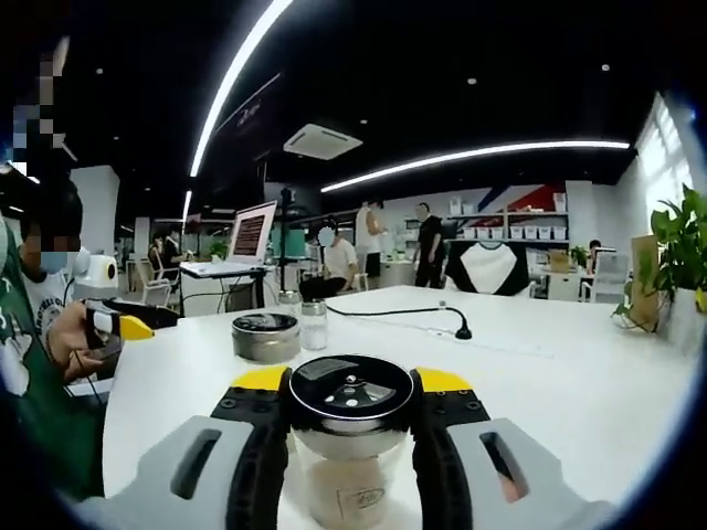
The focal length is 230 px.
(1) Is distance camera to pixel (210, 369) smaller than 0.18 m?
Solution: No.
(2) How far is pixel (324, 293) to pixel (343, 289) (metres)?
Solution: 0.21
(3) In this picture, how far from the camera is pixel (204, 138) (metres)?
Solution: 2.29
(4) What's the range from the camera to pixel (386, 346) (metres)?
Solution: 0.41
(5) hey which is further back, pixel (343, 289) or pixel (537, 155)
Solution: pixel (537, 155)
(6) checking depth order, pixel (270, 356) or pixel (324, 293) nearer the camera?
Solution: pixel (270, 356)
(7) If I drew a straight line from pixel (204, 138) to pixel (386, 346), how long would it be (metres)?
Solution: 3.28
